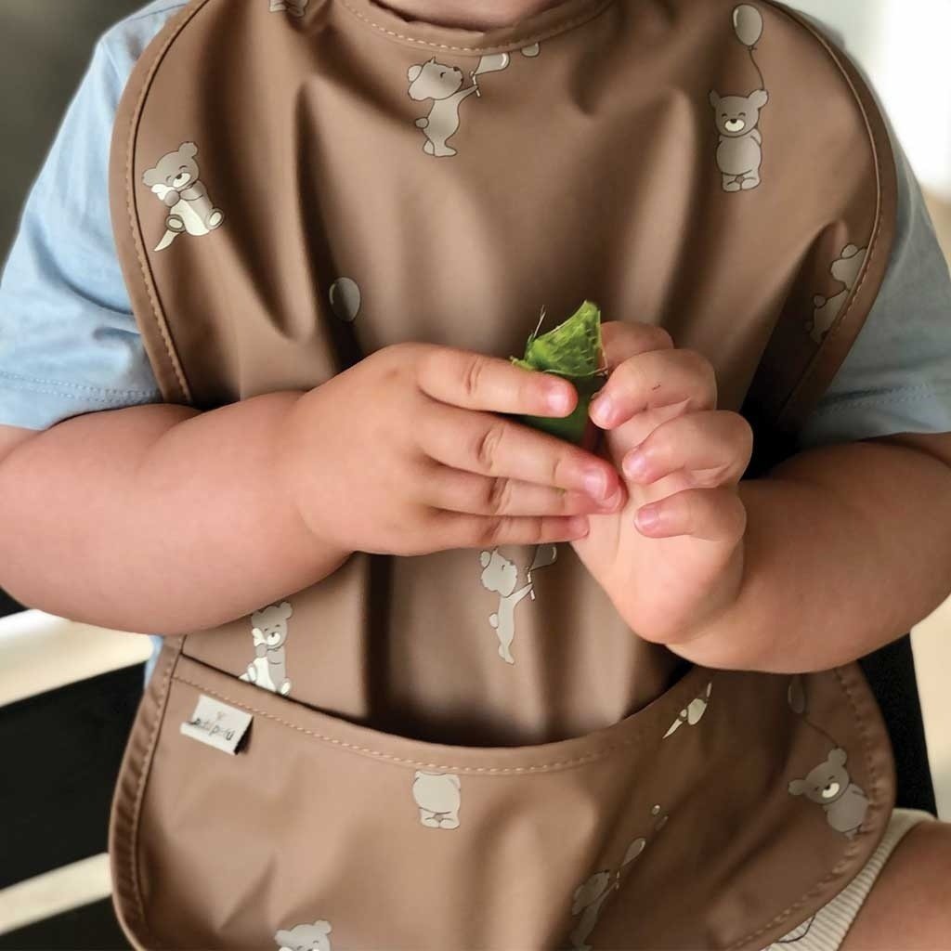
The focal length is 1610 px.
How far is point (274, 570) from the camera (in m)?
0.612
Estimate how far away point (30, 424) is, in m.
0.657
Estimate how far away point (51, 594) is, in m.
0.666
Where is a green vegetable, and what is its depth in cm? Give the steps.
Location: (570, 365)
Edges: (561, 437), (586, 301)
Size in the image = √((586 - 561)² + (437 - 301)²) = 138 px
Actual size ≈ 4.3 cm
Distance from the camera = focal length · actual size / size in the image = 1610 · 4.3 / 138 = 50.2 cm
